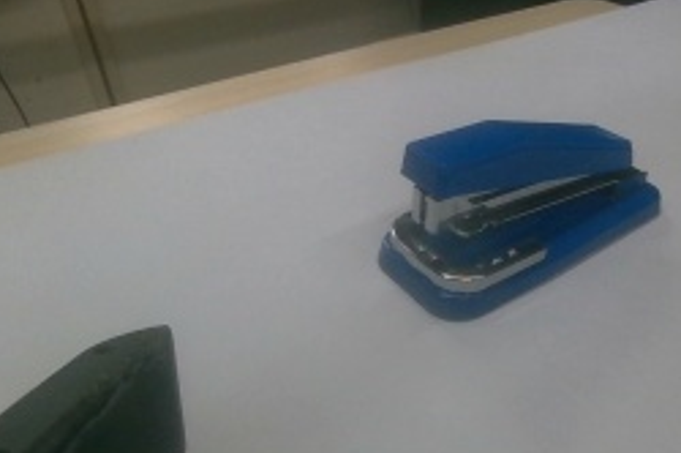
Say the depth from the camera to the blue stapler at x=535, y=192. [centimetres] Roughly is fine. Approximately 24 cm.
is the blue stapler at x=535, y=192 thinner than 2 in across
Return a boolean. False
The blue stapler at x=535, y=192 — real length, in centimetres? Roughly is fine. I'd put the blue stapler at x=535, y=192 at 12 cm.
